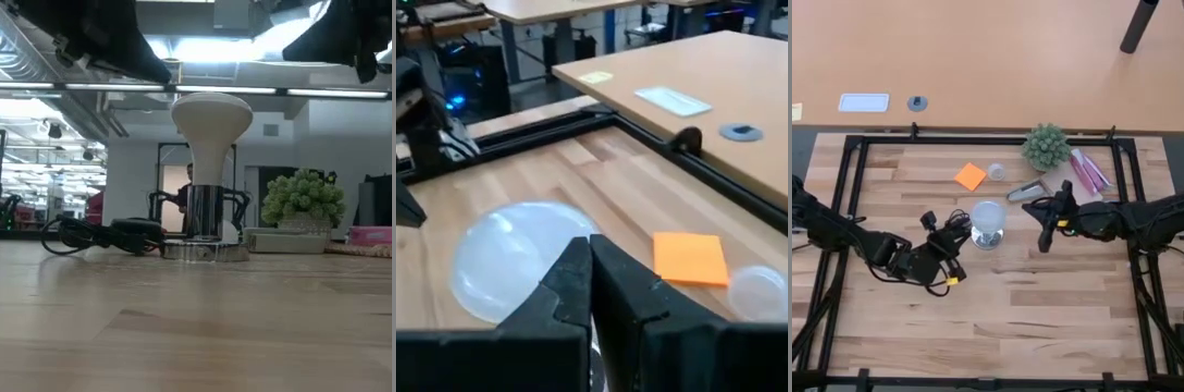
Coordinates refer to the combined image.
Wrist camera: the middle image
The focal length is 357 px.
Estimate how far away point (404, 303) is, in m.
0.39
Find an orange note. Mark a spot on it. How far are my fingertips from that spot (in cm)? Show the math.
Where the fingertips would meet: pixel (590, 256), depth ≈ 10.9 cm
Orange note: pixel (692, 260), depth ≈ 40.0 cm
Ahead = object depth - fingertip depth = 40.0 - 10.9 = 29.1 cm
Right of the fingertips ≈ 14.3 cm
Down from the fingertips ≈ 5.5 cm
Straight-line distance = √(ahead² + right² + down²) = √(29.1² + 14.3² + 5.5²) = 32.9 cm
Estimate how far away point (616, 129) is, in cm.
71.2
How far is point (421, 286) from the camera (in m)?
0.41
